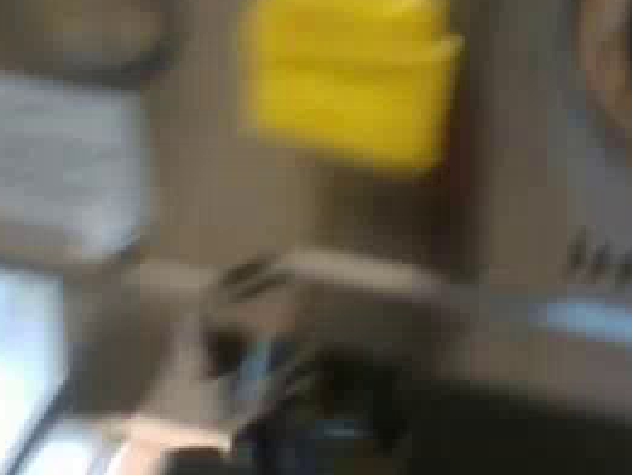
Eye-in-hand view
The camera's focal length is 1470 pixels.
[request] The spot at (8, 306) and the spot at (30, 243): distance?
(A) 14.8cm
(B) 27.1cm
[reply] B
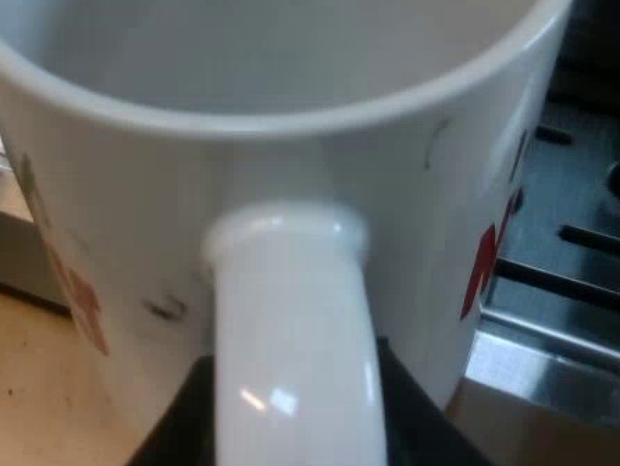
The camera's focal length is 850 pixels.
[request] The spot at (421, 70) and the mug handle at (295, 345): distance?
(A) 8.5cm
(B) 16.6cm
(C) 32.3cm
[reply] A
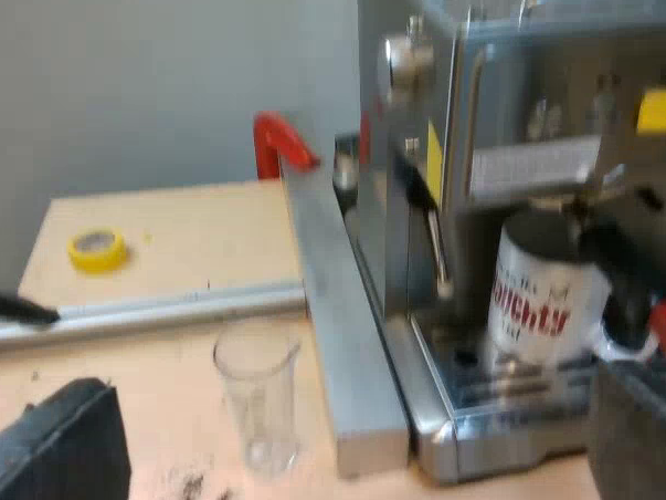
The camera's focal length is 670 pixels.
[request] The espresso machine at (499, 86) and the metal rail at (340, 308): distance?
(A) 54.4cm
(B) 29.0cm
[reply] B
